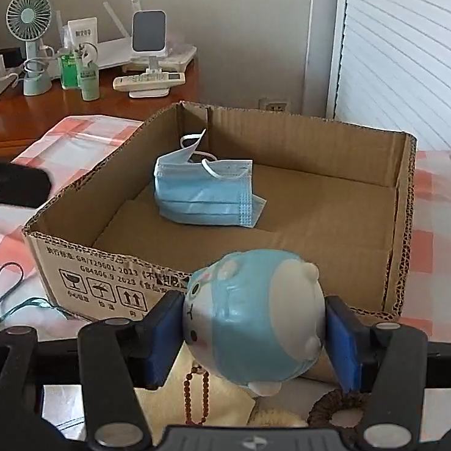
> Which side of the photo is the cardboard box at column 335, row 185 not on, left or right?
Options: left | right
left
> Which of the blue-white round toy or the blue face mask would a wiper moving upward from the image's bottom border reach sooner?
Options: the blue face mask | the blue-white round toy
the blue-white round toy
> If the camera pans steadily, which direction, right or left, keeps the cardboard box at column 335, row 185 in view the longest?
Options: right | left
right
